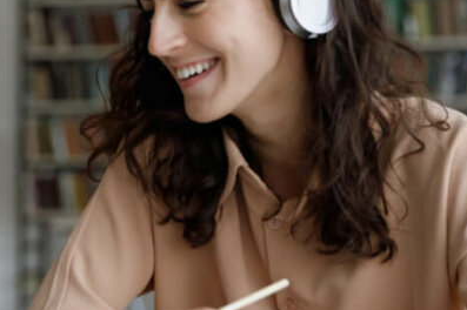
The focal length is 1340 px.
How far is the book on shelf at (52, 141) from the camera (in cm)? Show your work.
Edge pixels: (24, 141), (87, 142)
Physical size: about 32.6 cm
Size in pixels = sqrt((87 - 24)^2 + (142 - 141)^2) = 63 px
Depth = focal length * physical size / size in pixels = 1340 * 32.6 / 63 = 693.4 cm
